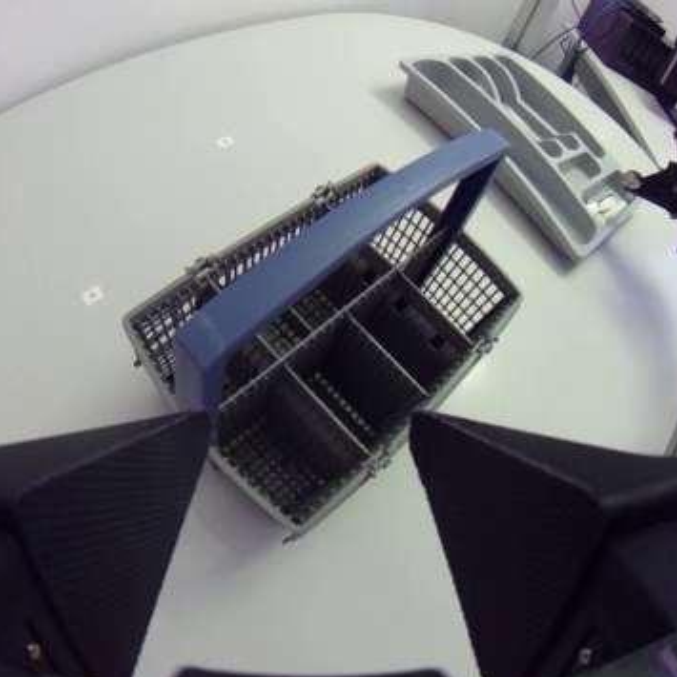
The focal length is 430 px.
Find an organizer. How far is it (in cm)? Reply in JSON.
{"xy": [317, 332], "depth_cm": 24.3}
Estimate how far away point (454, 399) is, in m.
0.362
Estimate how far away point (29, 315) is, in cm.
33.4
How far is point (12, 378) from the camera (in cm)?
30.5
